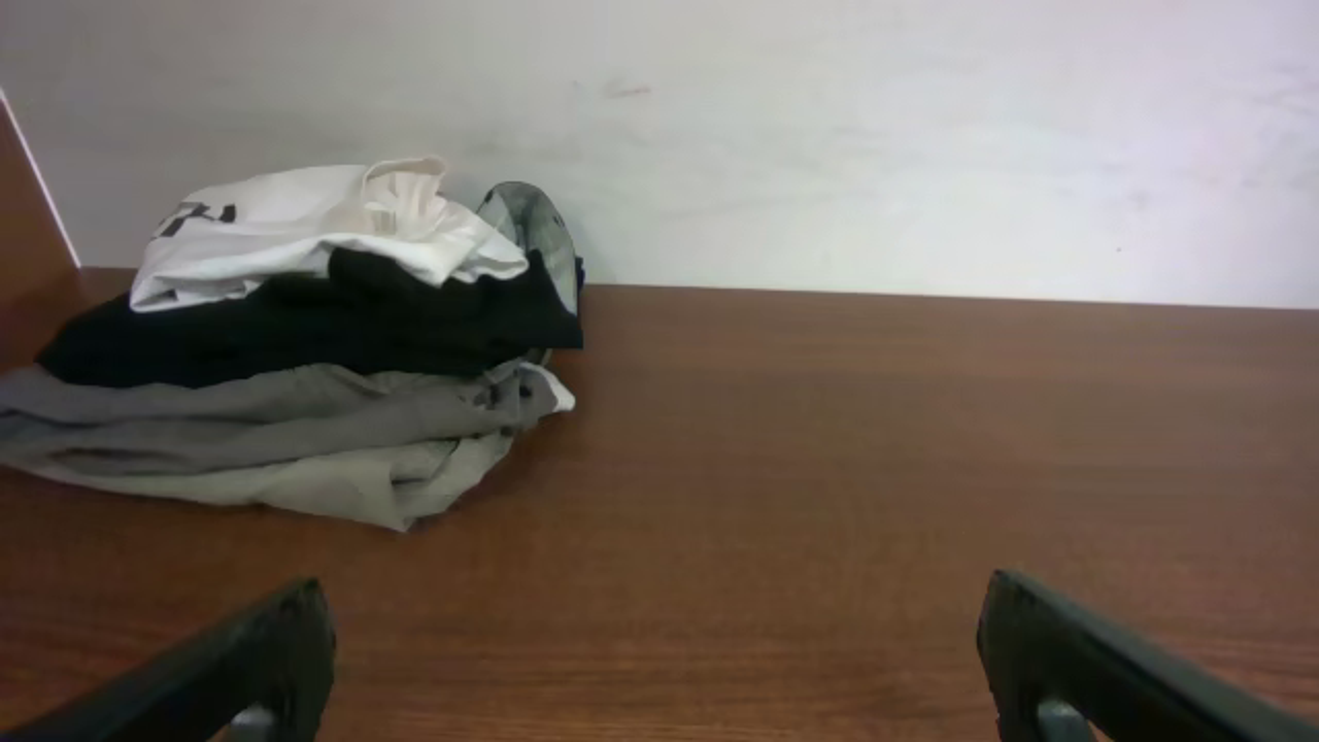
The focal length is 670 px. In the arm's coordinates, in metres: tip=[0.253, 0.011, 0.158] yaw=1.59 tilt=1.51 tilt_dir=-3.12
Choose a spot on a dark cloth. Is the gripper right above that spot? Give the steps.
Dark cloth: at (367, 320)
Spot straight below the gripper: below the picture
Error right in the picture ~ -0.156 m
Error up in the picture ~ 0.258 m
Picture right, in the arm's axes = (cos(yaw), sin(yaw)) = (cos(1.59), sin(1.59)) = (-0.019, 1.000)
Picture up, in the arm's axes = (-sin(yaw), cos(yaw)) = (-1.000, -0.019)
Move = error right * picture right + error up * picture up = -0.156 * (-0.019, 1.000) + 0.258 * (-1.000, -0.019) = (-0.255, -0.161) m
Goal = tip + move = (0.253, 0.011) + (-0.255, -0.161) = (-0.002, -0.150) m
Distance to move = sqrt((-0.255)**2 + (-0.161)**2) = 0.302 m
Lined up (within 0.02 m)? 0.302 >= 0.02, so no
